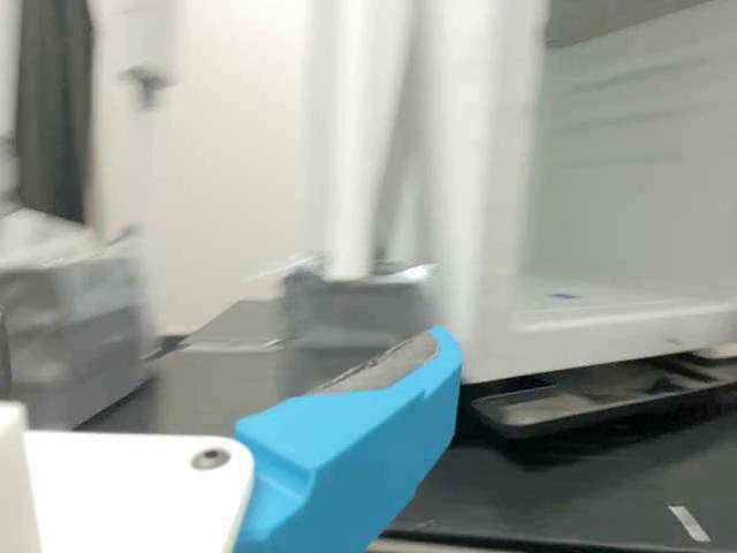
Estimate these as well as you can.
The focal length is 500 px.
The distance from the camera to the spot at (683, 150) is 19.2 inches.
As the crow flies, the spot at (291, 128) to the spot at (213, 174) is 8.5 inches.
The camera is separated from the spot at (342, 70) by 12.1 inches.
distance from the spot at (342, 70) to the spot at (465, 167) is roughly 3.8 inches
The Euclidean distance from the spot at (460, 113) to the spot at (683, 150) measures 11.6 inches.
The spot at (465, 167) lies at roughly 12.4 inches from the camera.
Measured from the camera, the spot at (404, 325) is 11.9 inches away.
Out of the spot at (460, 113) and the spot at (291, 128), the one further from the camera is the spot at (291, 128).
